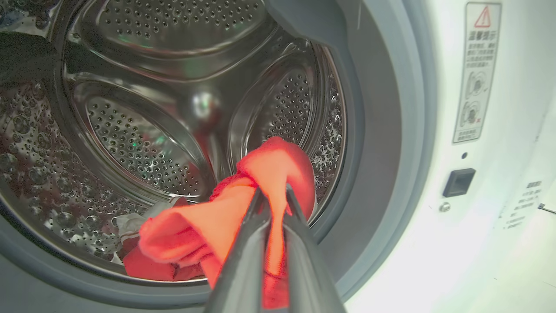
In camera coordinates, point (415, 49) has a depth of 9 centimeters.
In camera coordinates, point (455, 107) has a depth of 11 centimeters.
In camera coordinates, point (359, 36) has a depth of 9 centimeters.
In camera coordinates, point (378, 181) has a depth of 12 centimeters.
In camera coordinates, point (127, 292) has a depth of 18 centimeters.
